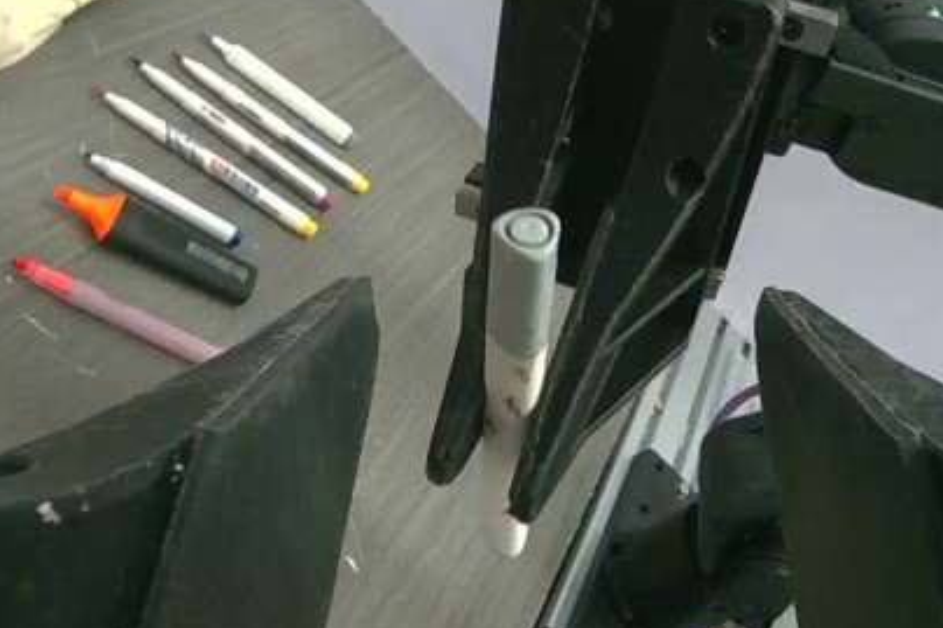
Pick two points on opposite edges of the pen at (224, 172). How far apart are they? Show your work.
Real span: about 13.2 cm
Opposite edges: (99, 89), (313, 232)
Span in pixels = sqrt((313 - 99)^2 + (232 - 89)^2) = 257 px
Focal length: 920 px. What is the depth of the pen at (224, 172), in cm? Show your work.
Distance from the camera = focal length * real span / span in pixels = 920 * 13.2 / 257 = 47.3 cm
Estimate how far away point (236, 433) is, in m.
0.08
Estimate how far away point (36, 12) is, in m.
0.45
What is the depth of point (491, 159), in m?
0.21
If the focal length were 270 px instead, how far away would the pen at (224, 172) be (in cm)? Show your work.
Distance from the camera = focal length * real span / span in pixels = 270 * 13.2 / 257 = 13.9 cm
